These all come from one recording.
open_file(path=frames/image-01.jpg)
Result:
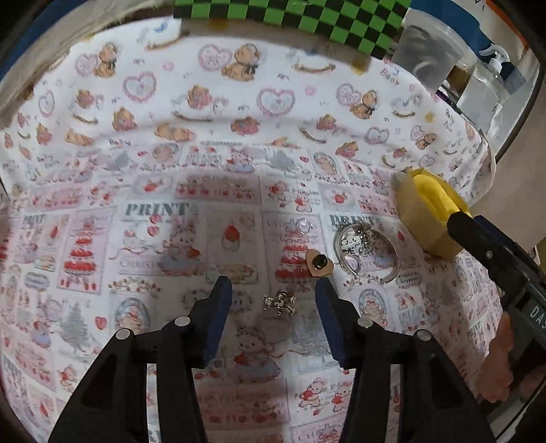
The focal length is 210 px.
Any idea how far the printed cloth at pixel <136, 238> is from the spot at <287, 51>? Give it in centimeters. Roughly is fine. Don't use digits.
twenty centimetres
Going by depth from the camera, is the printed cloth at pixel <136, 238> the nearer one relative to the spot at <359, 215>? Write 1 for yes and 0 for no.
1
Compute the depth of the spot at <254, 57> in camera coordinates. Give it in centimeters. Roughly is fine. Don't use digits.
thirteen centimetres
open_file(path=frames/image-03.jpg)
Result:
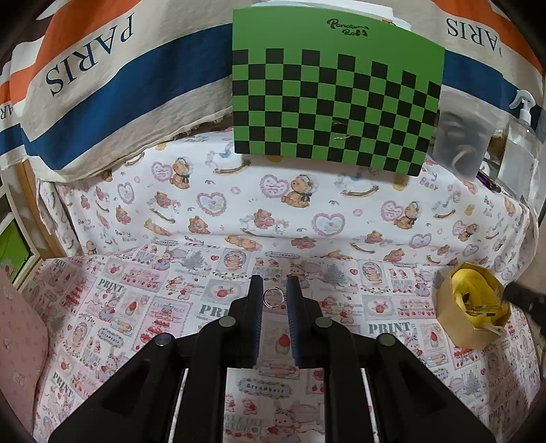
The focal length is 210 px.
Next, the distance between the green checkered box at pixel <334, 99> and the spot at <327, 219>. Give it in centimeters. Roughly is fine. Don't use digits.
thirteen centimetres
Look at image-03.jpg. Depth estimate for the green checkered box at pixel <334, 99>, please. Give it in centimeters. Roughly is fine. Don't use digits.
thirteen centimetres
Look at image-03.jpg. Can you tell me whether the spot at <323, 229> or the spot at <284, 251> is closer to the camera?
the spot at <323, 229>
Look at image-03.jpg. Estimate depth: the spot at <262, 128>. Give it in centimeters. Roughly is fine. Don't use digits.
sixteen centimetres
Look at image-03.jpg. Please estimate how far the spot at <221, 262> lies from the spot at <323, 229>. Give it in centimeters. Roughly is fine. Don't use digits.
thirteen centimetres
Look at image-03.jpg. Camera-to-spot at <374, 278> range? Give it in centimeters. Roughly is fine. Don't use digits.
twenty-four centimetres
